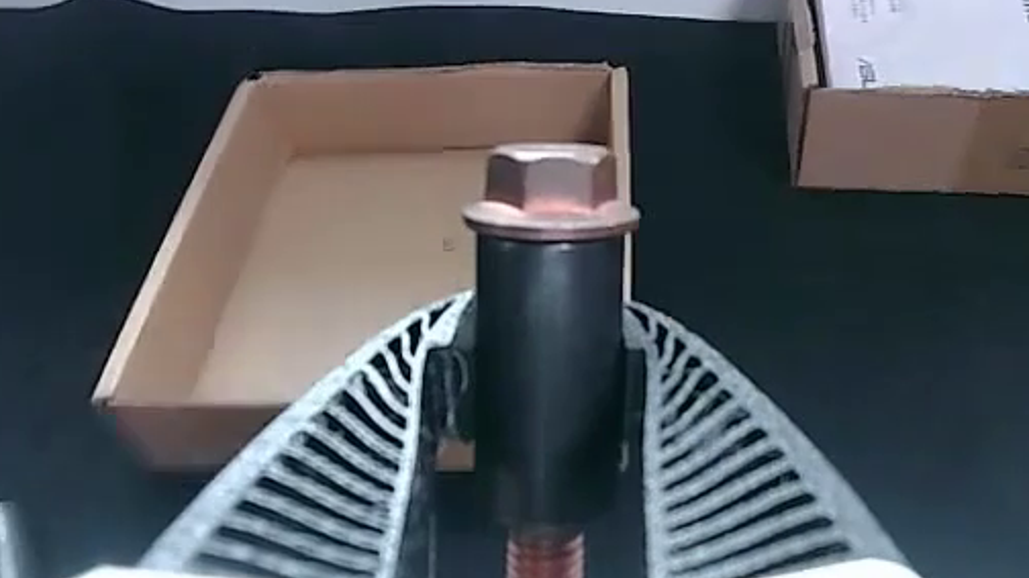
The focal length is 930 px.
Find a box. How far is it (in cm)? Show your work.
Location: (317, 227)
Edge pixels: (111, 353), (547, 65)
Size in the image = √((547 - 111)² + (353 - 65)²) = 523 px
Actual size ≈ 18.1 cm
Distance = focal length × actual size / size in the image = 930 × 18.1 / 523 = 32.2 cm
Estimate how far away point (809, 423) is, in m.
0.298
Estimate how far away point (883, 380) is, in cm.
30.9
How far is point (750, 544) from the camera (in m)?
0.086
